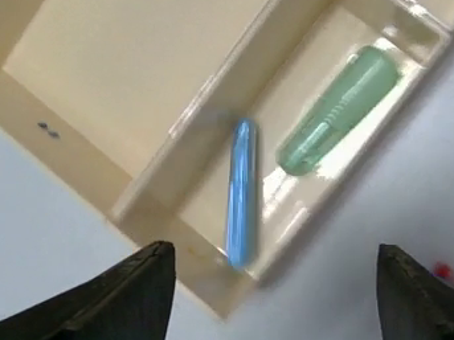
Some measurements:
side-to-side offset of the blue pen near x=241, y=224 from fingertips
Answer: Left: 2.4 cm.
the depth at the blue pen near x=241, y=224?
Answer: 30.1 cm.
